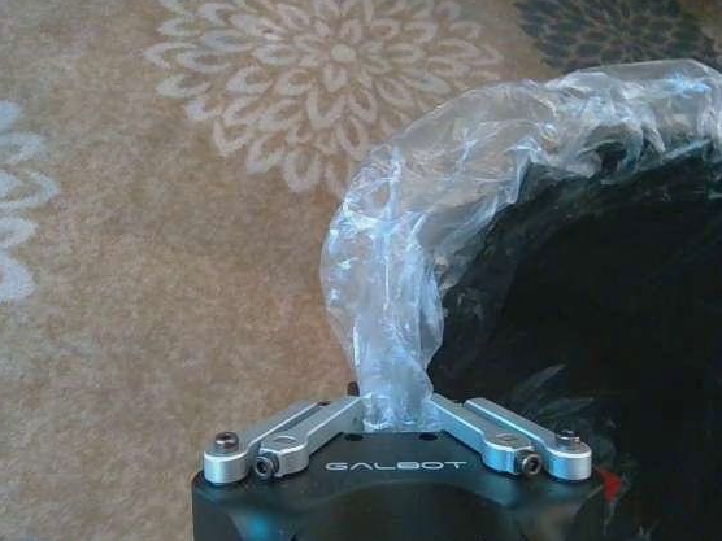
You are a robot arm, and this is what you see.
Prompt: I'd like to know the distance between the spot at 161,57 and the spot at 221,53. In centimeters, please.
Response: 6.8

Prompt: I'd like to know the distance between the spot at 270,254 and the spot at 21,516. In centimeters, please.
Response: 28.4

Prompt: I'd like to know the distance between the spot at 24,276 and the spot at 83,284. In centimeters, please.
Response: 4.9

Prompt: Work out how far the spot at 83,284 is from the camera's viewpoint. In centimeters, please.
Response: 44.3

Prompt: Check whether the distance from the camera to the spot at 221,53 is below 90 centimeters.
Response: yes

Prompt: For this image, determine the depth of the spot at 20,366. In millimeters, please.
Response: 402

